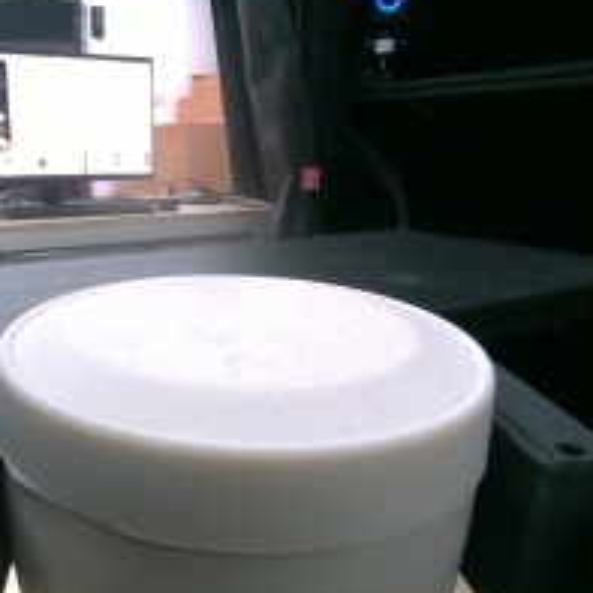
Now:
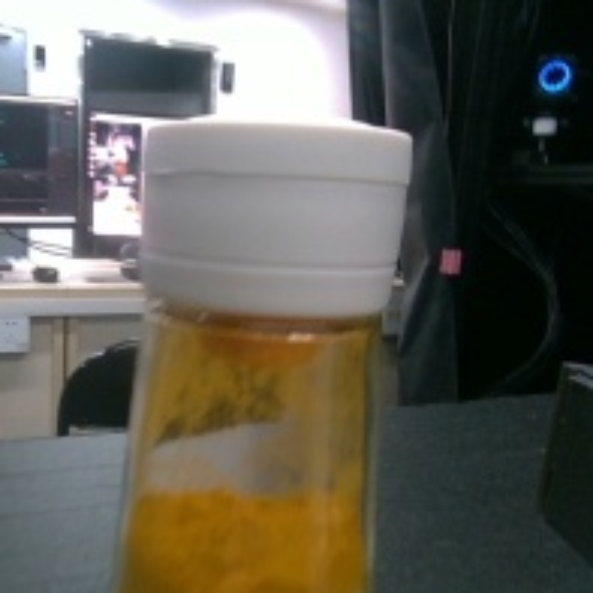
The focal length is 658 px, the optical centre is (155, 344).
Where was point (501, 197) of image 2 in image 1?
[351, 116]
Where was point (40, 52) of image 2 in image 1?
out of view
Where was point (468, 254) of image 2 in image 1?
[325, 170]
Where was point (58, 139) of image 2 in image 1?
out of view
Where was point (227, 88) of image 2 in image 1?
[98, 34]
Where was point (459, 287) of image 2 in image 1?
[319, 202]
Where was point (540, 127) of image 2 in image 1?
[381, 47]
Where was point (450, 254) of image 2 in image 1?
[309, 171]
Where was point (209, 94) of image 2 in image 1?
[80, 41]
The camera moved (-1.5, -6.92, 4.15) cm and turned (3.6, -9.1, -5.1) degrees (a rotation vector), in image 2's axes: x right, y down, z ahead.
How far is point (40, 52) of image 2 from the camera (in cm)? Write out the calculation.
Match in image 1: out of view, so can't triangulate
Depth by eye: about 336.4 cm
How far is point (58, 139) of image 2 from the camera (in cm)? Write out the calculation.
Match in image 1: out of view, so can't triangulate
Depth by eye: about 179.7 cm
